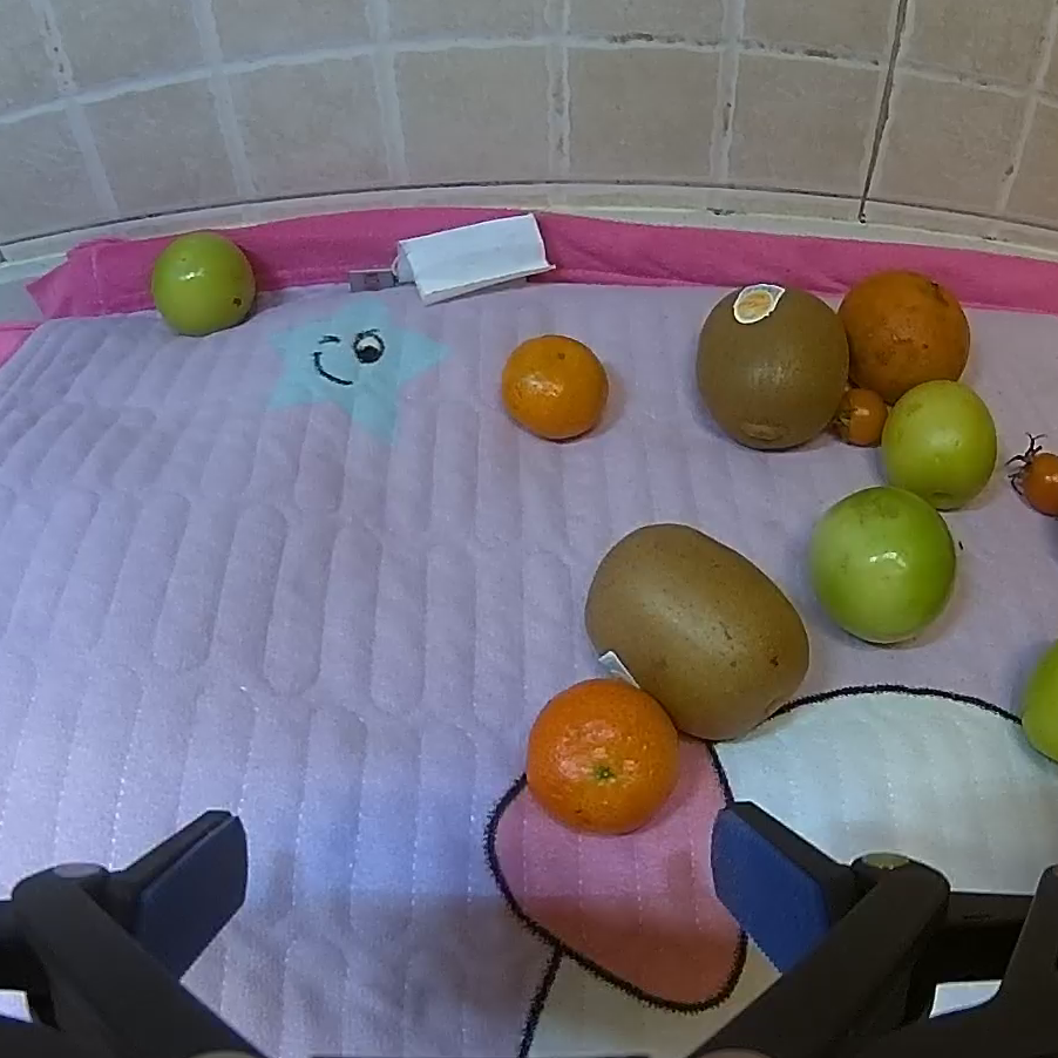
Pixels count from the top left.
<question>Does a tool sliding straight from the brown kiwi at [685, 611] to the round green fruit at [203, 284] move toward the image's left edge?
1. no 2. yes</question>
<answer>2</answer>
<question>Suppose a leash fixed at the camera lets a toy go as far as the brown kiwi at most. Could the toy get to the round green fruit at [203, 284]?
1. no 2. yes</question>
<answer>1</answer>
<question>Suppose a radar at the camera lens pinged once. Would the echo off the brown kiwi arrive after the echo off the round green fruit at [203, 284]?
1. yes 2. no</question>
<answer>2</answer>
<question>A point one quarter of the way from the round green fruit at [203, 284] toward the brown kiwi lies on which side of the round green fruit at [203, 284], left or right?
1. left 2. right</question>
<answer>2</answer>
